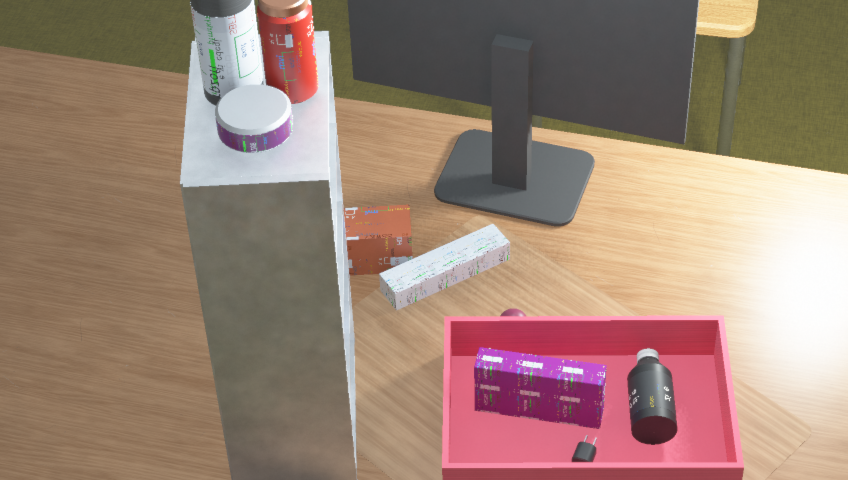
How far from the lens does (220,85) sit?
198.6 centimetres

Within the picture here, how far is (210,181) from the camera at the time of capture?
1922 millimetres

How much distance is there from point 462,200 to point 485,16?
306 mm

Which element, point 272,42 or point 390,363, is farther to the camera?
point 390,363

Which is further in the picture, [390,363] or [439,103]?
[439,103]

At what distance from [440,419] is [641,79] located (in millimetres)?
561

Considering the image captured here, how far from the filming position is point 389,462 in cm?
233.3

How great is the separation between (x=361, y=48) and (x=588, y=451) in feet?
2.363

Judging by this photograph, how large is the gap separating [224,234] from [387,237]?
0.583m

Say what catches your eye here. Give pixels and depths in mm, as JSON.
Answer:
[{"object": "box", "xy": [377, 238], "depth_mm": 2528}, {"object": "plug", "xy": [584, 452], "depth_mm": 2300}]

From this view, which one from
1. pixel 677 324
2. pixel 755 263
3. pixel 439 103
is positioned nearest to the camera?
pixel 677 324

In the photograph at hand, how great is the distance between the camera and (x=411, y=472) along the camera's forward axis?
2320 mm

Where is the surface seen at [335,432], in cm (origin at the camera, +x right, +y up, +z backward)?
(-11.2, -24.3, -222.3)

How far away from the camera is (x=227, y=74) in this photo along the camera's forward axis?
6.473 feet

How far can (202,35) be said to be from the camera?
1.944 metres

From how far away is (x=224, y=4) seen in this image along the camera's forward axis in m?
1.906

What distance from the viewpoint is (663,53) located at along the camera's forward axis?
8.040ft

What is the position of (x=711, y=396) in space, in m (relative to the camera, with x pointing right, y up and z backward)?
(0.390, -0.212, -2.393)
